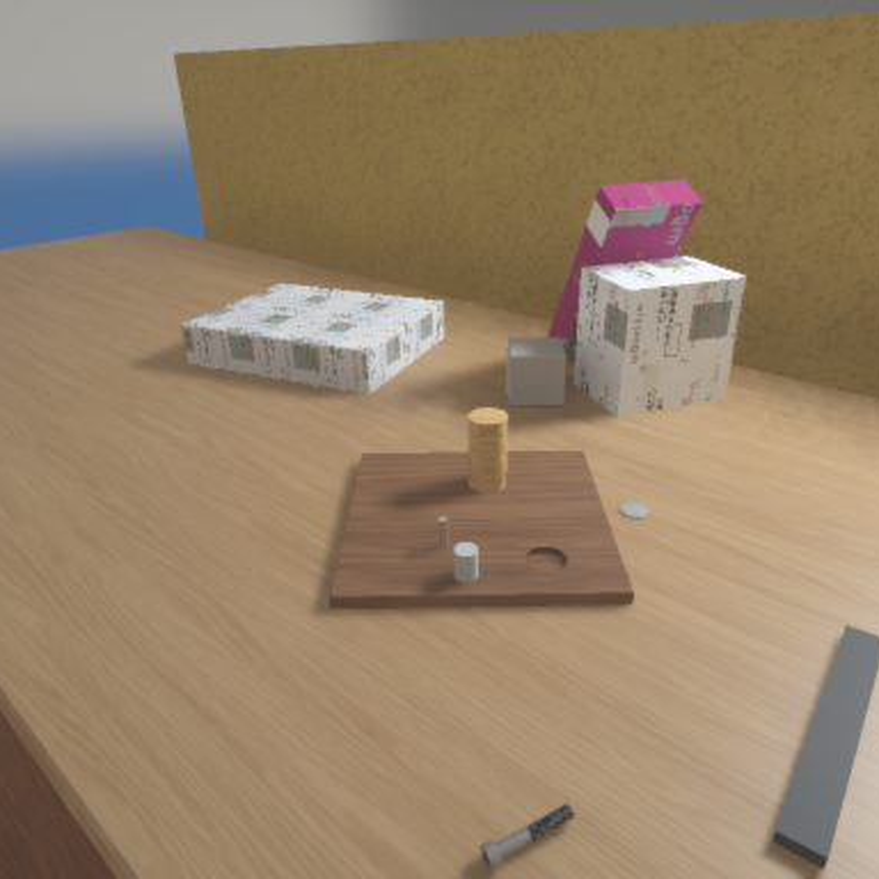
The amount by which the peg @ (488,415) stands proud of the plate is 2.0 in.
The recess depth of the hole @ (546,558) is 0.2 in.
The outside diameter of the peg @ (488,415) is 1.0 in.
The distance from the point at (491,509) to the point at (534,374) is 7.4 in.
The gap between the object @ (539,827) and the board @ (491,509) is 4.9 in.
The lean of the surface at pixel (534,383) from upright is 0 deg.
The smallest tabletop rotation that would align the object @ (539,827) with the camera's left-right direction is 28 deg.
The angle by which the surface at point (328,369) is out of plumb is 0 deg.
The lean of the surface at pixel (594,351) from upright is 0 deg.
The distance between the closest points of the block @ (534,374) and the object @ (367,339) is 4.4 in.
